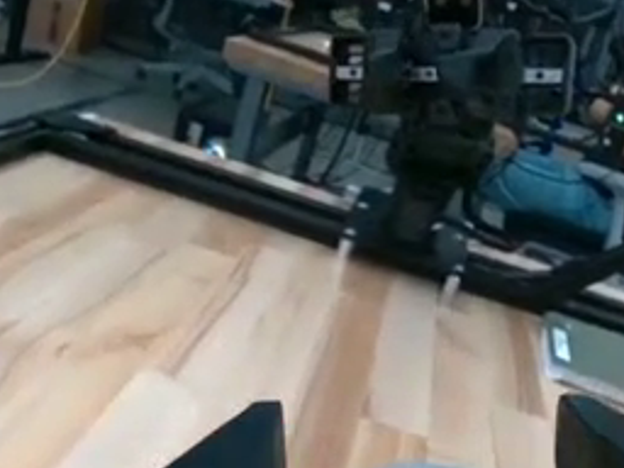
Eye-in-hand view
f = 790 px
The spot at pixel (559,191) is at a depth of 103in.
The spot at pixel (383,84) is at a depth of 24in.
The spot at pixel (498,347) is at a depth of 26in.
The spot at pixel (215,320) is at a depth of 22in.
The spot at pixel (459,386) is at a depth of 22in.
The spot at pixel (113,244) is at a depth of 25in.
